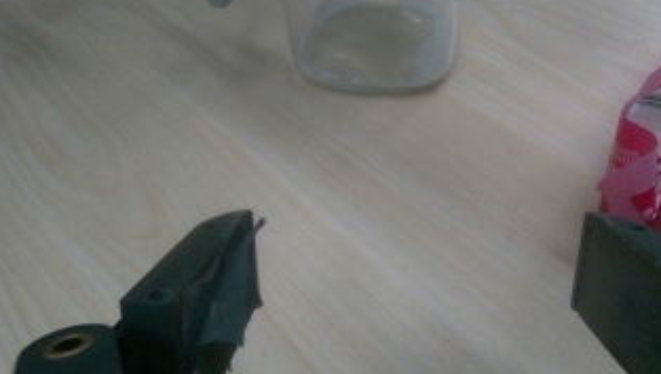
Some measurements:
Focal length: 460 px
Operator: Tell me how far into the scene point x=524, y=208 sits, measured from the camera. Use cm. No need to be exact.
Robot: 16 centimetres
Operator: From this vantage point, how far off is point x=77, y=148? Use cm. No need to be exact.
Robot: 21 centimetres
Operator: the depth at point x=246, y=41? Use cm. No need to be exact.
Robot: 25 centimetres
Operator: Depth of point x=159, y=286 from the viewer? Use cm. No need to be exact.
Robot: 7 centimetres
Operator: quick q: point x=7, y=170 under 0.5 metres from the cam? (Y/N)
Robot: Y
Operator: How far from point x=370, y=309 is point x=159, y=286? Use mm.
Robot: 87 millimetres
